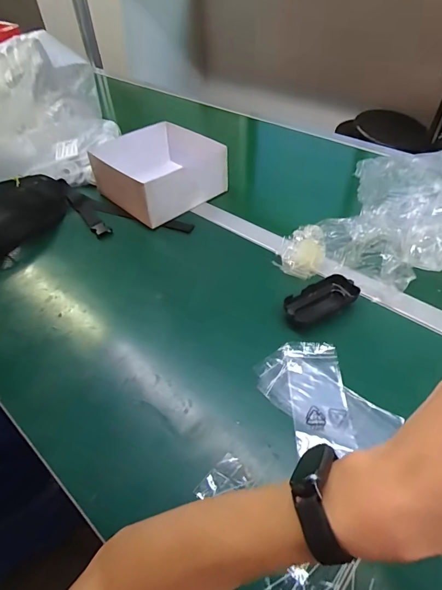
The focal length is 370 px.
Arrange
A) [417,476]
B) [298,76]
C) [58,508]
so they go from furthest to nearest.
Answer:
[298,76] → [58,508] → [417,476]

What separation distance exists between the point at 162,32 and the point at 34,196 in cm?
136.2

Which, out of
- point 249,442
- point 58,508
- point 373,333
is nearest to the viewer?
point 249,442

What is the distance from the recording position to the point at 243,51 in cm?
194.6

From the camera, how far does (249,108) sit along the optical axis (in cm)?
208.4

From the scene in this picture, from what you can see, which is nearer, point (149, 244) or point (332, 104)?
point (149, 244)

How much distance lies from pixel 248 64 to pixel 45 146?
1.588 metres

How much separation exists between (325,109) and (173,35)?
0.904 m

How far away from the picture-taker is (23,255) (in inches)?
26.75

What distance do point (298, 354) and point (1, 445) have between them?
122.5 centimetres

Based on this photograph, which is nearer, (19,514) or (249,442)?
(249,442)

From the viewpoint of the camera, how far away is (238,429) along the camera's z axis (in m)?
0.416

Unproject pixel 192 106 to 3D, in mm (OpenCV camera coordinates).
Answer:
(-142, -934, 1814)

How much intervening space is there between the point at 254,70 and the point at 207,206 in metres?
1.671

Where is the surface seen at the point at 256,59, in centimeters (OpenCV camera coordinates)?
(19.4, -127.2, 197.6)

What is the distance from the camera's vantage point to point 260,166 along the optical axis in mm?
2198

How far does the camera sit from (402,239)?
1.662ft

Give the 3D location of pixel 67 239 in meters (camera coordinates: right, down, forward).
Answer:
(-0.293, -0.106, 0.697)

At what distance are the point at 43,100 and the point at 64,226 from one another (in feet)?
1.277

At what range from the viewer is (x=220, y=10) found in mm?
1811

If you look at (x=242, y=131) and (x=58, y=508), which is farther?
(x=242, y=131)

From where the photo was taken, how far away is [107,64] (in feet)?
4.717

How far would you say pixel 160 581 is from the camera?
0.774 ft
